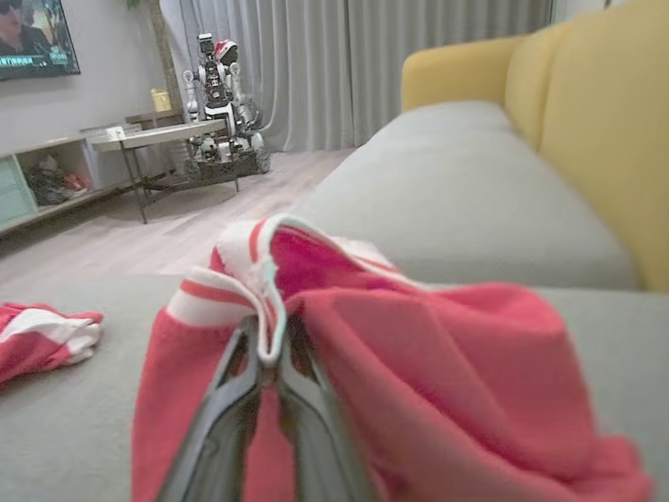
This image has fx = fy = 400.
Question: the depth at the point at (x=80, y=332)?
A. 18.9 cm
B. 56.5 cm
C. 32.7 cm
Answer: C

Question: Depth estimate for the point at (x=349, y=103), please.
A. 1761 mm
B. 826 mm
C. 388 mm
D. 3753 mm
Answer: D

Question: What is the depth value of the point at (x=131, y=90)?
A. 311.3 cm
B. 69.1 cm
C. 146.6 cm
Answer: A

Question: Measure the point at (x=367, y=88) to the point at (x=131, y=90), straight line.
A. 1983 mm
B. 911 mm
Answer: A

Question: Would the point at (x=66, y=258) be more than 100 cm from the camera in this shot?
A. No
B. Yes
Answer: B

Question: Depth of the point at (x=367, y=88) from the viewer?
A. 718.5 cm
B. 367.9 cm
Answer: B

